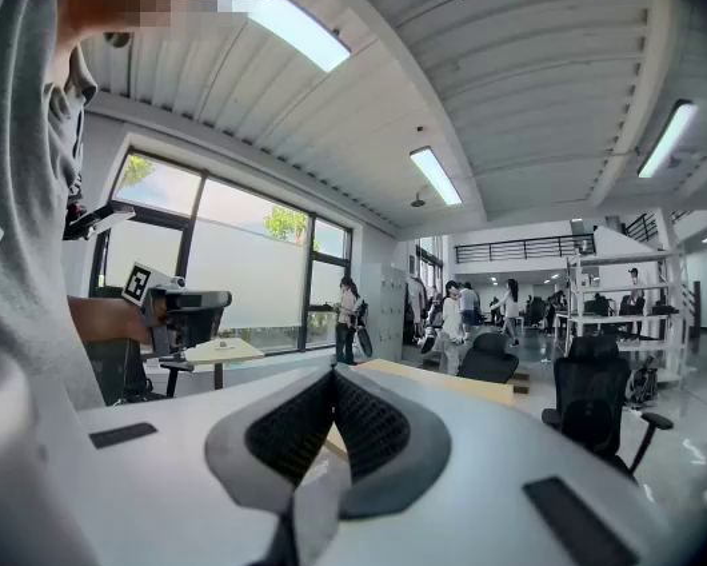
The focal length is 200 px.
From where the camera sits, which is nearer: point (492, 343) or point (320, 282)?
point (492, 343)

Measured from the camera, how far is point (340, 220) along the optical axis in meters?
3.401

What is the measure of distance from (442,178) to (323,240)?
2111 millimetres

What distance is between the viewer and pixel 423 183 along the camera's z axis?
2.600 metres

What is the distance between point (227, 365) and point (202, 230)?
5.182 ft

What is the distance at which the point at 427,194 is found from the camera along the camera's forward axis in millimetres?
2878

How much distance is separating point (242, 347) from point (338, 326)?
1474mm

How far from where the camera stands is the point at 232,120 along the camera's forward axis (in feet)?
4.749

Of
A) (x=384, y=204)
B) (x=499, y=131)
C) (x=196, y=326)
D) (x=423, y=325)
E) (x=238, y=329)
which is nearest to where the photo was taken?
(x=196, y=326)

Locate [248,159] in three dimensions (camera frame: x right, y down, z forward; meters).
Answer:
(-1.167, -1.389, 1.850)

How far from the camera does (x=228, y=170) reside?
184.2cm

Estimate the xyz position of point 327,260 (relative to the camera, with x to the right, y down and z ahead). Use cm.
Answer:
(-43.5, -36.7, 333.7)

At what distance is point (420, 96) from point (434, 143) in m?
0.624

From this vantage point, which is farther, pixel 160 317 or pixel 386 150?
pixel 386 150

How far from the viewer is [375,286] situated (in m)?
3.313

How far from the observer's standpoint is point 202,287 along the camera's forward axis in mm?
1943

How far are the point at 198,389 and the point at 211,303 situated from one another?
2.196 m

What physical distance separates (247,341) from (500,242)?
6682 millimetres

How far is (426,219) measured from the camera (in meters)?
3.865

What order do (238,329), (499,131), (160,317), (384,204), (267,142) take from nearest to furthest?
(160,317) → (499,131) → (267,142) → (238,329) → (384,204)

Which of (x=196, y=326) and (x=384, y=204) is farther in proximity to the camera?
(x=384, y=204)

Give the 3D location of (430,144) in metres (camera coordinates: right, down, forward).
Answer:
(0.849, -1.457, 1.826)

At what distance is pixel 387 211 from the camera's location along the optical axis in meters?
3.632
